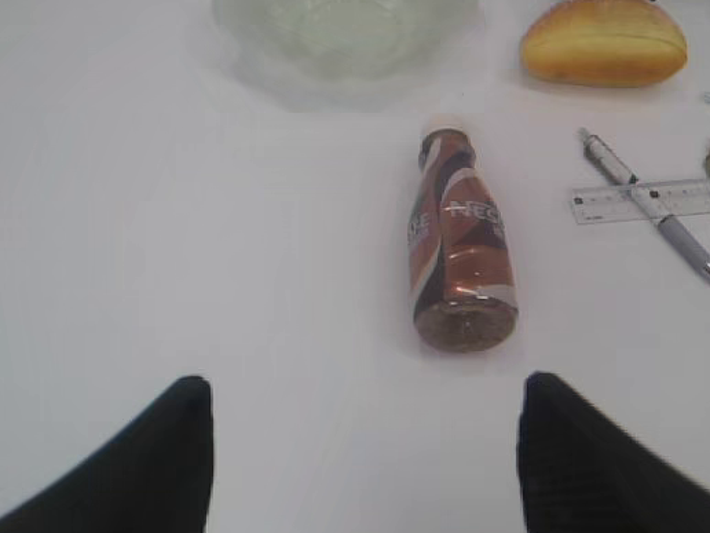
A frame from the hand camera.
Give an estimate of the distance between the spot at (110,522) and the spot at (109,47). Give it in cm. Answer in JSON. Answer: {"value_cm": 57.0}
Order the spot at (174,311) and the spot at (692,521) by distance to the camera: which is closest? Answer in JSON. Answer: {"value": "spot at (692,521)"}
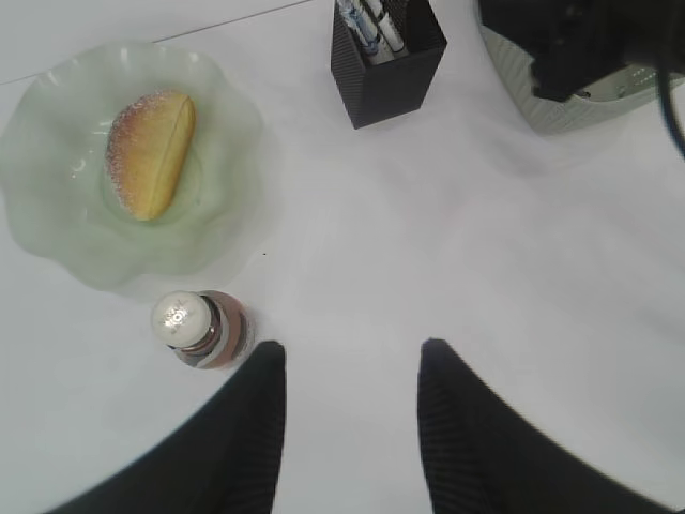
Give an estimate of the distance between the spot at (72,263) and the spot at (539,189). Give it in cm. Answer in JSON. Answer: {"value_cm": 42.5}
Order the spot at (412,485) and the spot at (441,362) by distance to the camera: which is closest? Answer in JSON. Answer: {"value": "spot at (441,362)"}
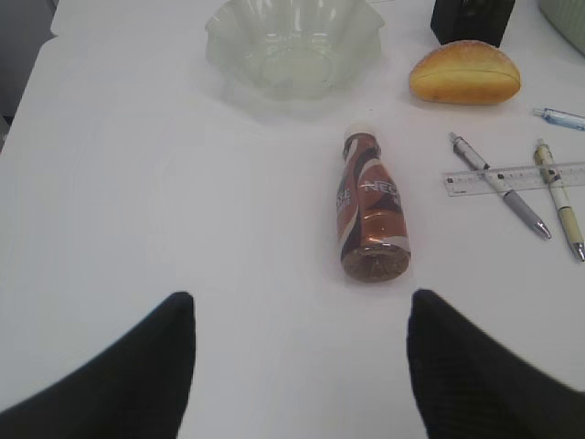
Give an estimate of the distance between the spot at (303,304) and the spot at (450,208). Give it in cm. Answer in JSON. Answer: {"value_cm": 17.2}
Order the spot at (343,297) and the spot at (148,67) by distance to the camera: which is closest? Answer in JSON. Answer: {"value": "spot at (343,297)"}
